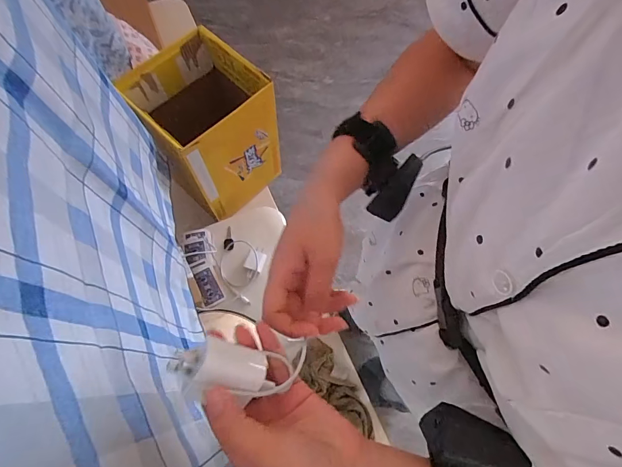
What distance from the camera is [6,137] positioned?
254 millimetres

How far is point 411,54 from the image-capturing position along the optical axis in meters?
0.357

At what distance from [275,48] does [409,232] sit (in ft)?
4.809

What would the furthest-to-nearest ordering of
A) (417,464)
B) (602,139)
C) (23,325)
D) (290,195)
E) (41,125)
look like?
(290,195)
(41,125)
(417,464)
(23,325)
(602,139)

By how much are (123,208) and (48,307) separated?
210 millimetres

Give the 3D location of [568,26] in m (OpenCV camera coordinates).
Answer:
(0.119, -0.095, 0.171)

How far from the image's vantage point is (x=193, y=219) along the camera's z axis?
3.640ft

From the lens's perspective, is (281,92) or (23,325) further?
(281,92)

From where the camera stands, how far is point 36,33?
0.329 m

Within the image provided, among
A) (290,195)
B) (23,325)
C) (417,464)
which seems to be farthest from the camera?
(290,195)

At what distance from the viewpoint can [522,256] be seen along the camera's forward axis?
196 mm

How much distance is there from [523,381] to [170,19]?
1.460 m

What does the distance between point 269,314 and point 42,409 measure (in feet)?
0.498

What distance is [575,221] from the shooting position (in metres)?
0.164

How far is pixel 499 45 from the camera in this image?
21.6cm

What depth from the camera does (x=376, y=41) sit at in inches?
63.83

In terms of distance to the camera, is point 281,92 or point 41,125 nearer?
point 41,125

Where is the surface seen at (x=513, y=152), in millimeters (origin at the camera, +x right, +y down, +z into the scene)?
(104, -42, 190)

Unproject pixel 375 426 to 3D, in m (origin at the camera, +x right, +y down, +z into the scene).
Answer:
(0.124, 0.371, 0.712)

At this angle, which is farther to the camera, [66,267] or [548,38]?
[66,267]

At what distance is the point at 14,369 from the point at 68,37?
14.87 inches

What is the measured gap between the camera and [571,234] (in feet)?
0.544

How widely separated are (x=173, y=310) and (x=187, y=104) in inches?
19.48
